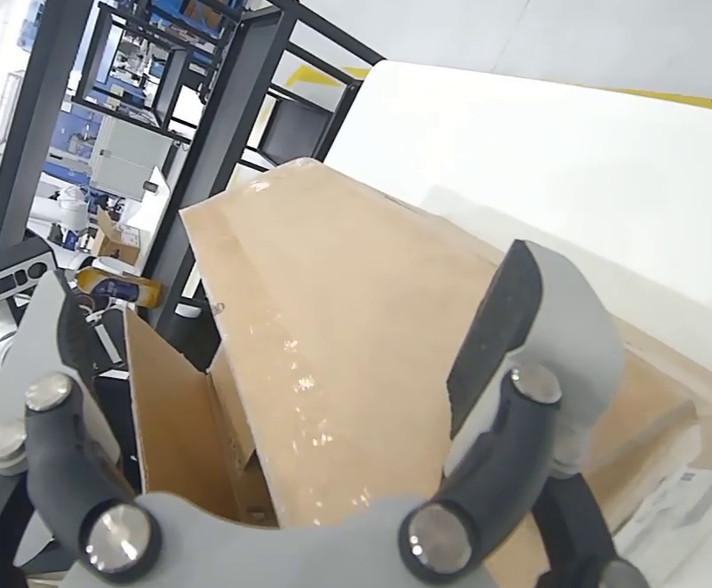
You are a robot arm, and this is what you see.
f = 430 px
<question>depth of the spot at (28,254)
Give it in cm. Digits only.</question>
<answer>35.1</answer>
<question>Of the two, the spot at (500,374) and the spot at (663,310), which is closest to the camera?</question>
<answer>spot at (500,374)</answer>
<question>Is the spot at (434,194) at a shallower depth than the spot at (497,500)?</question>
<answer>No</answer>
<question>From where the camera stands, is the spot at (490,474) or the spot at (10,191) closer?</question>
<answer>spot at (490,474)</answer>
